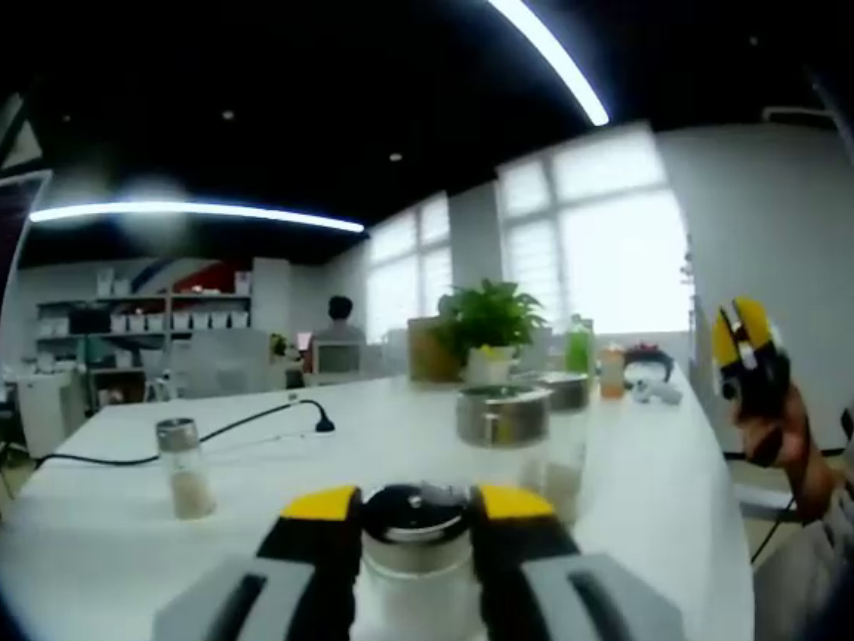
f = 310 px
### Would the potted plant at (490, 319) need a longer hook than the shiny metal cap at (496, 415) to pull it in to the camera?
yes

### Would a camera move just long enough to touch the potted plant be too short to touch the shiny metal cap at (496, 415)?
no

